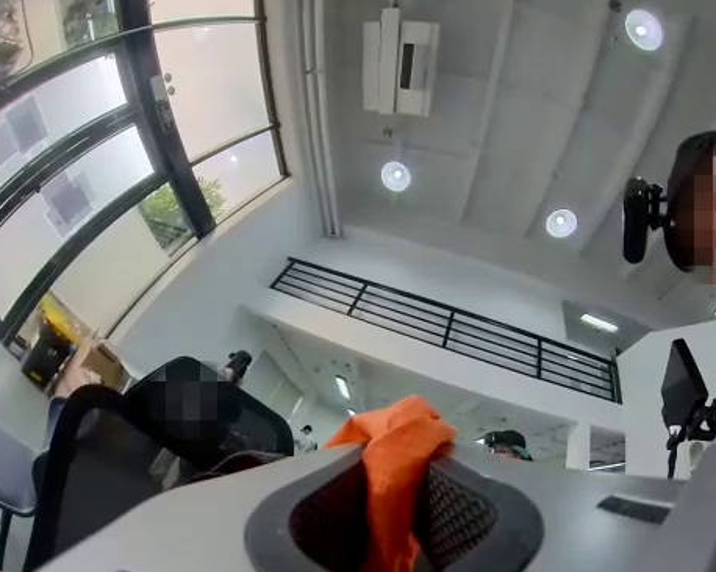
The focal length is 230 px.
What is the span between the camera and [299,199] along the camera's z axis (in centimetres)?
431.9

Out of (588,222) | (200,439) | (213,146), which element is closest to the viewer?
(200,439)

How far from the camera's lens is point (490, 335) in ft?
10.754

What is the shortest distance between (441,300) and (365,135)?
366.5 cm

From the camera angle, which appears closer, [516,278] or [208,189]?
[208,189]

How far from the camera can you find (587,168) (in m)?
3.016

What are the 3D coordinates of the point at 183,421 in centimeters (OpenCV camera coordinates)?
(-34.3, 24.5, 36.4)

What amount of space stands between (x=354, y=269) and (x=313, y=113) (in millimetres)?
2718

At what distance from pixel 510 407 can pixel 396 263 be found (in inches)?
120.79

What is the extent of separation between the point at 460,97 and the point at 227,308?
5169 mm

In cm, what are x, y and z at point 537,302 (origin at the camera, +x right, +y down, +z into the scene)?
(330.9, 24.4, 363.3)

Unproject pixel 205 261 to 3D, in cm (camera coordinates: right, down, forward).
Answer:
(-199.9, -34.5, 291.0)

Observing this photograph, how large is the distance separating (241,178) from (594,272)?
7.394 metres

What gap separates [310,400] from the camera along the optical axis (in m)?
6.210

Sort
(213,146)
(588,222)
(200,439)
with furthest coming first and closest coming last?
1. (588,222)
2. (213,146)
3. (200,439)

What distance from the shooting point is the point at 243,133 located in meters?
3.115

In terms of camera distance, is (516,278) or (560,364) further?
(516,278)

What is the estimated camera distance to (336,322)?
11.040 ft

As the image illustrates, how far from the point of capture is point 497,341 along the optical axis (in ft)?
10.511

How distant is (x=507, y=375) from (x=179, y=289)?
4402 mm

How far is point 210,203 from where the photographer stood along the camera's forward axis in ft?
9.997

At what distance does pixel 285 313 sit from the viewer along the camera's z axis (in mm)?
3517

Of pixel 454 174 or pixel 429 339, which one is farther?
pixel 454 174
